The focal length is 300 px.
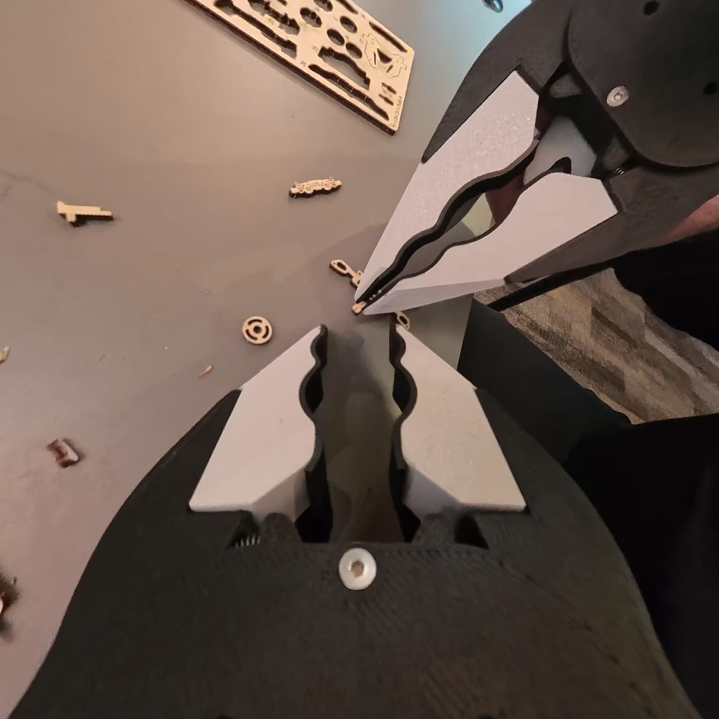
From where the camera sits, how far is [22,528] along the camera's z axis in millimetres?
97

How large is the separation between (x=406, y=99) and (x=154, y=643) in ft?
0.98

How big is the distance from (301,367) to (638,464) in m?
0.22

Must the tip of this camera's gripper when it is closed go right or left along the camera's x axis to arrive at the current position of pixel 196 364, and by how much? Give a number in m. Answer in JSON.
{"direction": "left", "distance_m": 0.069}

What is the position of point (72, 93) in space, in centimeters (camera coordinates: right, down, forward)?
(-12.3, -11.4, 13.0)

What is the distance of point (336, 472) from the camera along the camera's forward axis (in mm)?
143

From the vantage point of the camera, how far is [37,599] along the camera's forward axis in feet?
0.31

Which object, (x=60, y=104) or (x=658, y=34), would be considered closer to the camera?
(x=658, y=34)

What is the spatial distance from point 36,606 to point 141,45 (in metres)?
0.24

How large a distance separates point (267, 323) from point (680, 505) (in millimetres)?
221

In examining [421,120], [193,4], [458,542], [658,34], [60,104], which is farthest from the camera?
[421,120]

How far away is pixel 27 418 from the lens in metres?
0.10

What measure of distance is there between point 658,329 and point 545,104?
97.12 inches

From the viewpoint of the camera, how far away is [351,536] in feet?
0.46

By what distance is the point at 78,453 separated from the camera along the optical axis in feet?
0.35

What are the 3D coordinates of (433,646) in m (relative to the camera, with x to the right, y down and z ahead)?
(0.010, 0.039, 0.041)

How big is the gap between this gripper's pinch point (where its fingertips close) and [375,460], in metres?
0.07

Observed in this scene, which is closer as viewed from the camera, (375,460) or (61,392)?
(61,392)

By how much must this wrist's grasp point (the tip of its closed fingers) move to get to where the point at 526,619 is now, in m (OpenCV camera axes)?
(0.024, 0.053, -0.108)

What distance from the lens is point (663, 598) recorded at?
0.13m

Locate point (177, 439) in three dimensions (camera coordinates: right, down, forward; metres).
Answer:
(-0.072, 0.032, 0.120)

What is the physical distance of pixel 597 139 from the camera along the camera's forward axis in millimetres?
109

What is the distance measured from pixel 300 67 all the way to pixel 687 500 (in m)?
0.32

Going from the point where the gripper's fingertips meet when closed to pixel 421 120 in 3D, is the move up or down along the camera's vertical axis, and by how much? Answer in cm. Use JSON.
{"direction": "up", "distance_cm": 16.3}

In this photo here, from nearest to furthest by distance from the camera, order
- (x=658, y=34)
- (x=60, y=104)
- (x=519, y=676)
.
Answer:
1. (x=519, y=676)
2. (x=658, y=34)
3. (x=60, y=104)

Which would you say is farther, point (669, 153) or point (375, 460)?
point (375, 460)

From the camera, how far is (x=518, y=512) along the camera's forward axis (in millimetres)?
61
